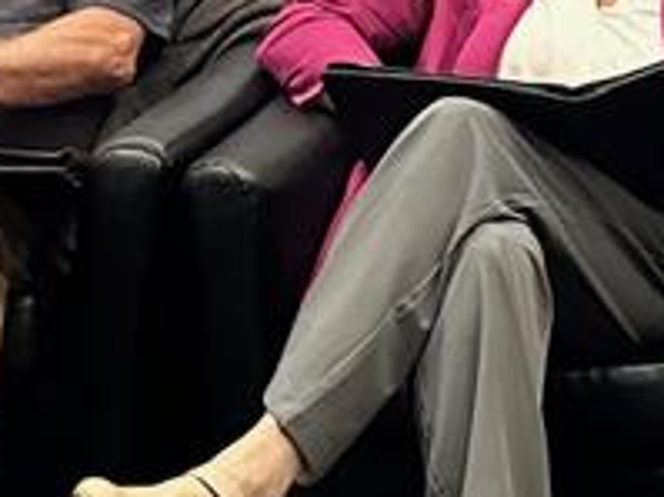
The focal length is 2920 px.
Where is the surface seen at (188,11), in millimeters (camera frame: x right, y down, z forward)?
(-180, -297, 3667)

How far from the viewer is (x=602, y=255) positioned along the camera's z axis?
312 centimetres

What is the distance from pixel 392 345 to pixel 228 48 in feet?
2.17

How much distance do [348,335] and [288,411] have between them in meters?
0.10

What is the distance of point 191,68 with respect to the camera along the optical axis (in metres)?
3.61

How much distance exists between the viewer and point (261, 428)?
3087 millimetres

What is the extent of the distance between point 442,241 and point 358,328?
13 centimetres

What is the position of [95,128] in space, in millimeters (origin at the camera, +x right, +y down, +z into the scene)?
(-286, -145, 3541)

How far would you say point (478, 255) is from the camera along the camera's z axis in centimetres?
305

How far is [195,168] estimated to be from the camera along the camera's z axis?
3.27 m

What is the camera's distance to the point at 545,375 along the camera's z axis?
123 inches

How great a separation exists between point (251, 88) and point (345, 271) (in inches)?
18.3

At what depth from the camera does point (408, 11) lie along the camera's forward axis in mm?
3544

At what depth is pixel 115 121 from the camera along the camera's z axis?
3.52 metres

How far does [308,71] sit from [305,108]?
0.04 m

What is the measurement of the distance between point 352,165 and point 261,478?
0.52 metres

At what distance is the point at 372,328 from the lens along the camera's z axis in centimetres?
308

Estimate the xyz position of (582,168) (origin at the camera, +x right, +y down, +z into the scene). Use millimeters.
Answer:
(272, -87, 3174)
